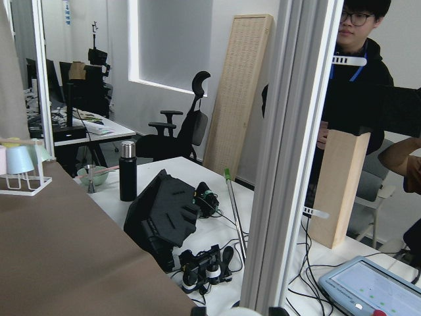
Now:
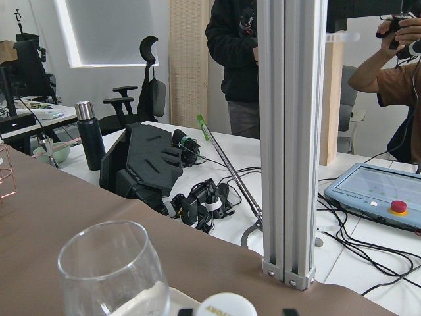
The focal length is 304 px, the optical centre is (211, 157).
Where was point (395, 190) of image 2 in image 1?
[384, 296]
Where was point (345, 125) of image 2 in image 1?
[373, 195]
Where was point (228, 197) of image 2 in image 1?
[230, 263]
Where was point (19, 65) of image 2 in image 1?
[84, 83]
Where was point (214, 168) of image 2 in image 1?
[227, 226]
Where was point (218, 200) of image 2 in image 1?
[218, 269]
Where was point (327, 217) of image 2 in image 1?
[313, 306]
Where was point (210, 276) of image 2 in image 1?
out of view
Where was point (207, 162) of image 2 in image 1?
[222, 217]
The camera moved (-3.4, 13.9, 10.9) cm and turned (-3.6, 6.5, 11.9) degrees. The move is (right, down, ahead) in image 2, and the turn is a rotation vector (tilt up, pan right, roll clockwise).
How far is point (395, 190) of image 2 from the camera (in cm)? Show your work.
In image 1: (384, 296)
Lens distortion: small
Without the rotation = (384, 296) rotated by (3.6, -6.5, -11.9) degrees = (359, 235)
Disparity in y = 235 - 190 = 45 px
Pixels from centre = 235 - 157 = 78 px
Depth = (focal length * move down - pixels from centre * move ahead) / disparity = (304 * 13.9 - 78 * 10.9) / 45 = (4225.6 - 850.2) / 45 = 3375.4 / 45 = 75.0 cm
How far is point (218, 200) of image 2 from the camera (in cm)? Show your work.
In image 1: (218, 269)
Lens distortion: small
Without the rotation = (218, 269) rotated by (3.6, -6.5, -11.9) degrees = (204, 248)
Disparity in y = 248 - 200 = 48 px
Pixels from centre = 248 - 157 = 91 px
Depth = (focal length * move down - pixels from centre * move ahead) / disparity = (304 * 13.9 - 91 * 10.9) / 48 = (4225.6 - 991.9) / 48 = 3233.7 / 48 = 67.4 cm
